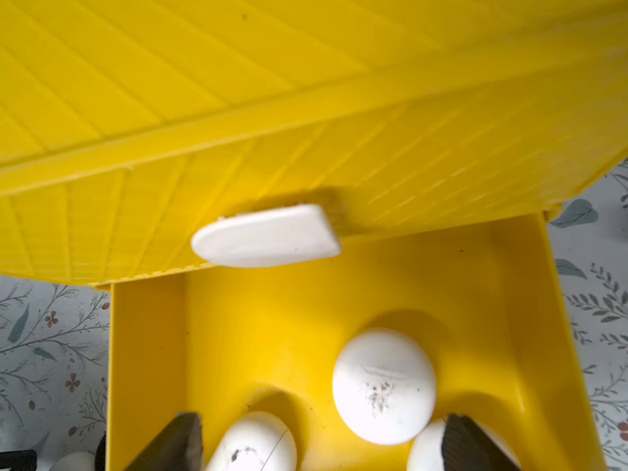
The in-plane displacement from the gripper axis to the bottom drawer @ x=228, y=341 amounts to 0.057 meters left and 0.053 meters down.
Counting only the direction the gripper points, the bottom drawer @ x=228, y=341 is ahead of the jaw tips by 0.092 meters.
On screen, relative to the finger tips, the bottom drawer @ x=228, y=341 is higher.
